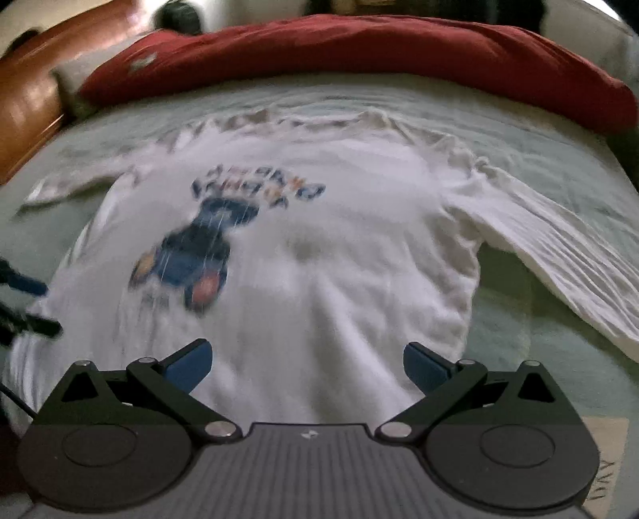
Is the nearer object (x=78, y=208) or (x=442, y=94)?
(x=78, y=208)

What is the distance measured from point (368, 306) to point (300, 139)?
22.9 centimetres

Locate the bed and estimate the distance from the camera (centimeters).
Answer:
(538,159), 28.1 centimeters

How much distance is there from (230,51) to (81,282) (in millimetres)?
624

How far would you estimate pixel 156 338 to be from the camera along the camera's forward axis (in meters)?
0.189

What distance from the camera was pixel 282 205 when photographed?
9.85 inches

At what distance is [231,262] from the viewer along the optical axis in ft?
0.724

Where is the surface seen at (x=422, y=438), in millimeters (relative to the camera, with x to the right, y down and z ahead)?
(24, 36, 54)

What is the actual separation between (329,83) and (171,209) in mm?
386

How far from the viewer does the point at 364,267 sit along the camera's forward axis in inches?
8.02

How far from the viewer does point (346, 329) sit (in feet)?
0.586

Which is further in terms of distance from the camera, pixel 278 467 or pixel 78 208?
pixel 78 208

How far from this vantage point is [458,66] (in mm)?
409

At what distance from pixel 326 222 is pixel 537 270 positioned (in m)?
0.173

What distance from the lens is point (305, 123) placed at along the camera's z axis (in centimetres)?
35.0

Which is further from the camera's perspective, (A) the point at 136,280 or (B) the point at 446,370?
(A) the point at 136,280

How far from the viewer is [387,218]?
0.229 m

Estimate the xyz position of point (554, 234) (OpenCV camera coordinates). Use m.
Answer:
(0.227, -0.037, 0.205)
